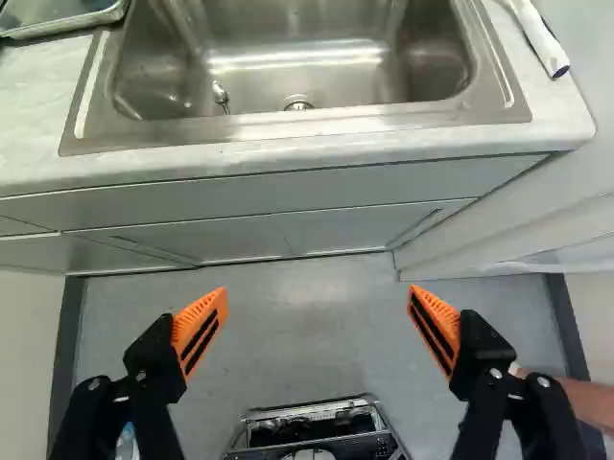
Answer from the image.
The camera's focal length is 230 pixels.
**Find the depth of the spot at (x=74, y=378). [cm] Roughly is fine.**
around 101cm

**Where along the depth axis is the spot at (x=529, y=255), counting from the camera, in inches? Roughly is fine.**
around 17in

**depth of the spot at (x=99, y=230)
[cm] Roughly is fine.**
around 50cm

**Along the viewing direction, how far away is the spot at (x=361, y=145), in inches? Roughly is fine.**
around 12in

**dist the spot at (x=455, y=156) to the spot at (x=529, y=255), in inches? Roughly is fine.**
around 11in

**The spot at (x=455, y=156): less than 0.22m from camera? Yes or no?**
no

